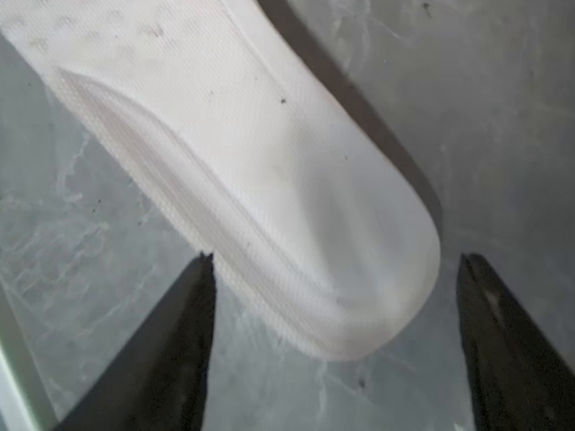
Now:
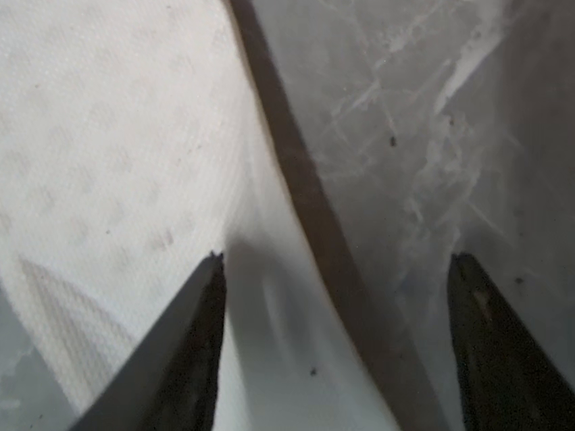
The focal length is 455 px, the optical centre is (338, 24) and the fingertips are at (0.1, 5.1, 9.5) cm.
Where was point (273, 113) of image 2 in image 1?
out of view
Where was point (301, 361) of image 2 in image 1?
[273, 94]
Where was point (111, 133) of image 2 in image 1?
out of view
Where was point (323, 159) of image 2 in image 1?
out of view
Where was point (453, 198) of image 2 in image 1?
out of view
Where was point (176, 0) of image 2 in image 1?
out of view
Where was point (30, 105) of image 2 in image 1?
out of view
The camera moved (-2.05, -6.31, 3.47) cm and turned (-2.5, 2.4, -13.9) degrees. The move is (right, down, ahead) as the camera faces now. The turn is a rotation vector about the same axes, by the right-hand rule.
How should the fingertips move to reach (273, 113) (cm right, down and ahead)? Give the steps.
In image 1: out of view, so can't triangulate
Depth by eye ≈ 10.5 cm
Right of the camera ≈ -1.5 cm
Down from the camera ≈ 1.9 cm
Offset = (right, down, depth) - fingertips = (-1.5, 1.9, 10.5) - (0.1, 5.1, 9.5) = (-1.6, -3.2, 1.0) cm
If I closed now, would that point be between the fingertips? no
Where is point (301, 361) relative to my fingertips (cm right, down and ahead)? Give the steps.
In image 1: (273, 94)
Lens distortion: small
Corrected for the turn = (273, 94) rotated by (2.5, -2.4, 13.9) degrees = (241, 54)
Shift in y = 54 - 361 = -307 px
Pixels from centre = 54 - 24 = 30 px
Depth = (focal length · move down - pixels from centre · move ahead) / shift = (455 · (-6.31) - 30 · 3.47) / (-307) = (-2871.05 - 104.1) / (-307) = -2975.15 / (-307) = 9.7 cm
Right of the camera ≈ -0.8 cm
Down from the camera ≈ 6.7 cm
Offset = (right, down, depth) - fingertips = (-0.8, 6.7, 9.7) - (0.1, 5.1, 9.5) = (-0.9, 1.6, 0.2) cm
If I closed now, would that point be between the fingertips? maybe
